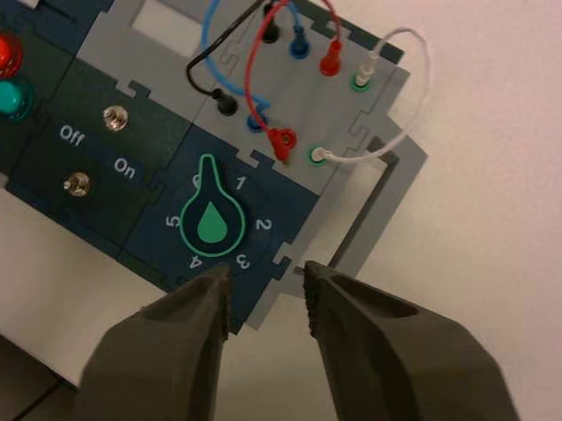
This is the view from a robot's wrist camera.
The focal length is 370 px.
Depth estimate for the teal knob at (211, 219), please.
It's 23.1cm away.
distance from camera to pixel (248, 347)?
That's 33.7cm.
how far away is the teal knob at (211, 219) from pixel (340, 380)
The distance is about 14.2cm.
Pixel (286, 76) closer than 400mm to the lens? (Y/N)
Y.
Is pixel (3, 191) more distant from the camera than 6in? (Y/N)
Y.
